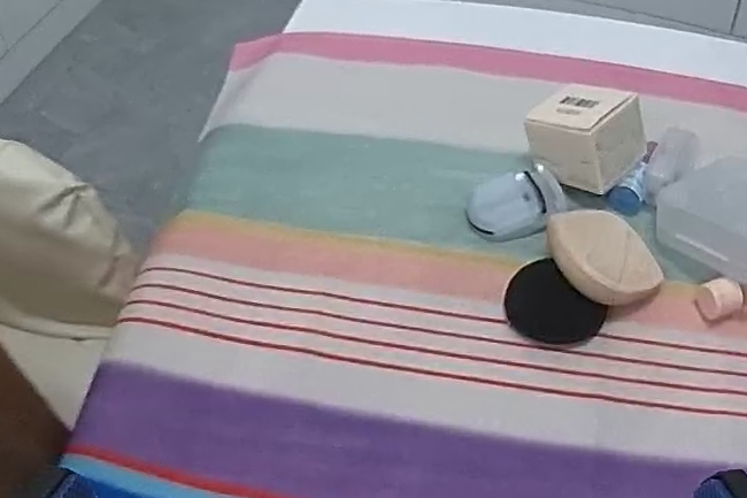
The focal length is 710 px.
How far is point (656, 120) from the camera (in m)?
0.458
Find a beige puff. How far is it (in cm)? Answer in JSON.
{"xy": [598, 251], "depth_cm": 35.5}
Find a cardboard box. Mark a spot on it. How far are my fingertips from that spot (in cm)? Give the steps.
Where the fingertips would meet: pixel (390, 457), depth ≈ 13.1 cm
Cardboard box: pixel (584, 131), depth ≈ 37.3 cm
Forward = object depth − fingertip depth = 37.3 − 13.1 = 24.2 cm
Right of the fingertips ≈ 10.6 cm
Down from the fingertips ≈ -11.3 cm
Distance = √(forward² + right² + down²) = √(24.2² + 10.6² + (-11.3)²) = 28.7 cm
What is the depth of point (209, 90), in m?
1.232
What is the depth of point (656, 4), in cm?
115.7
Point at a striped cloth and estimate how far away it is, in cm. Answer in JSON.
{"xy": [323, 438], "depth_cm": 33.2}
